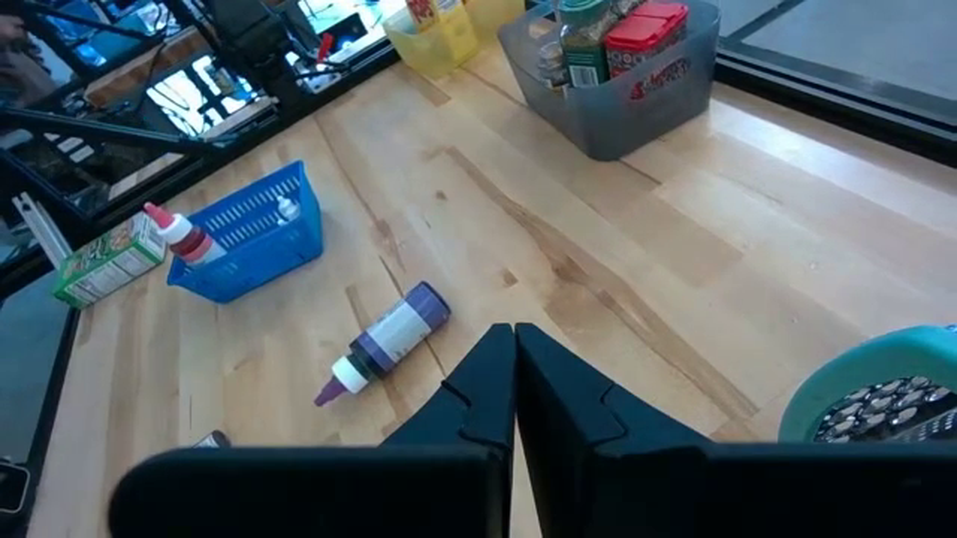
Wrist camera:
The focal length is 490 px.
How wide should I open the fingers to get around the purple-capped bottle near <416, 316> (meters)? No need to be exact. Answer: 0.03 metres
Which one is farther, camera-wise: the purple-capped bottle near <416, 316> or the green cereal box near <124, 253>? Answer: the green cereal box
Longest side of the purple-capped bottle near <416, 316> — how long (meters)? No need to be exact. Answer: 0.12 metres
